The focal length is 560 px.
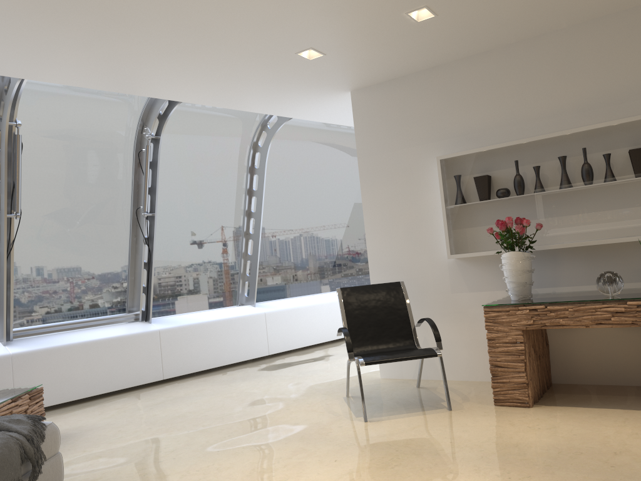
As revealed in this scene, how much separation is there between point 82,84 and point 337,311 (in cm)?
496

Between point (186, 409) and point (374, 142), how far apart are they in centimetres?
309

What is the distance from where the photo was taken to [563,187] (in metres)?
4.40

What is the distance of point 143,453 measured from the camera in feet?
12.6

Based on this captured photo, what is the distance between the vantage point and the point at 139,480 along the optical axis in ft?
10.9

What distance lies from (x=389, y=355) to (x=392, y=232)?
155 centimetres

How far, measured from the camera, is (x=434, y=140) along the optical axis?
516 cm

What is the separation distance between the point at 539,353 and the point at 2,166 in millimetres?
5082

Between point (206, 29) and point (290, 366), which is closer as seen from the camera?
point (206, 29)

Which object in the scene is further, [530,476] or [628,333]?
[628,333]

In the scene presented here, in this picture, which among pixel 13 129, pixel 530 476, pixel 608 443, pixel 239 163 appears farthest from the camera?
pixel 239 163

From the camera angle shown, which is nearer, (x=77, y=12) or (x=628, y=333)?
(x=77, y=12)

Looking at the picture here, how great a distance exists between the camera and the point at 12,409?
4.11m

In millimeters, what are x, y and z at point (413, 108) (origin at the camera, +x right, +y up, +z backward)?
(883, 1252, -5274)

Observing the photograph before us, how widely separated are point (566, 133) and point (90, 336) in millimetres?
5056

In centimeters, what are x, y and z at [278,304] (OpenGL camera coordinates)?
(-59, -91, -785)

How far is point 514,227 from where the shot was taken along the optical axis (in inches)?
165

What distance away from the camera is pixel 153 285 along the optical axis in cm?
648

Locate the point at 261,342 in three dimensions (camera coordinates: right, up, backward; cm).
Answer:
(-78, -135, -737)

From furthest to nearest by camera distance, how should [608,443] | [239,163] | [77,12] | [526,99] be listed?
[239,163]
[526,99]
[77,12]
[608,443]

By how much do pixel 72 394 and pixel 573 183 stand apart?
5.13m

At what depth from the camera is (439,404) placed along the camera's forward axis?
434 centimetres

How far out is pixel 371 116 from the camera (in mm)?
5521
